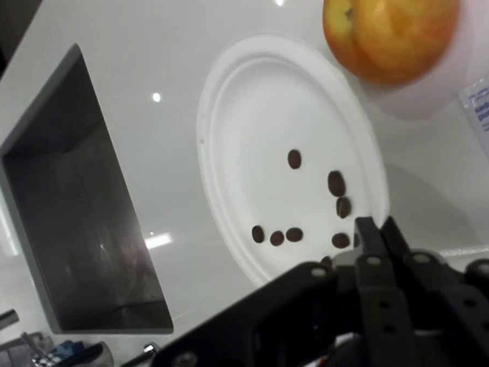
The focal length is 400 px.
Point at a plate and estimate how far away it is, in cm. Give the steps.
Pixel: (264, 125)
Edges: (239, 40), (326, 256)
Size in the image = √((326 - 239)² + (256 - 40)²) = 233 px
Actual size ≈ 11.5 cm
Distance = focal length × actual size / size in the image = 400 × 11.5 / 233 = 19.7 cm
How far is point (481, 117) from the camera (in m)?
0.244
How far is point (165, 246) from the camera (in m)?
0.514
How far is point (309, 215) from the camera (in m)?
0.211
